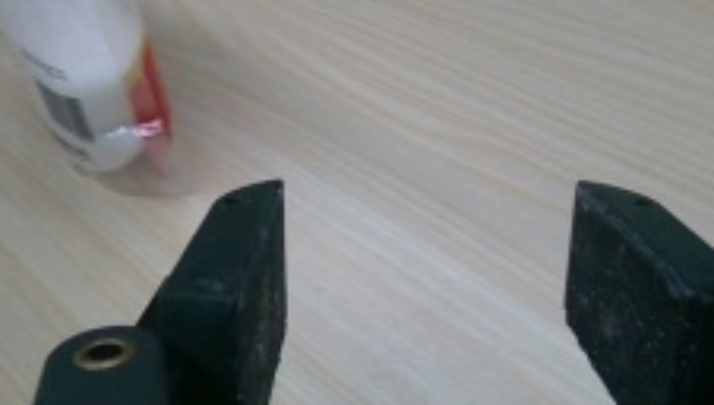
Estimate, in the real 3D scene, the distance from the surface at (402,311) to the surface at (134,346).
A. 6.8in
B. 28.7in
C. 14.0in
A
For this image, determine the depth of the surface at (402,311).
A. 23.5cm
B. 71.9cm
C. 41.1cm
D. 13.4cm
A
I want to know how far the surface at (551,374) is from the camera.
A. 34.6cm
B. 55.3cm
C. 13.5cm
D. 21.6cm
D
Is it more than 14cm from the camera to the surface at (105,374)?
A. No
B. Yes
A
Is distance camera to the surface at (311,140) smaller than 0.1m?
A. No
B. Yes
A
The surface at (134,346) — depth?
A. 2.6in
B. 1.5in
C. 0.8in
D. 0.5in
A
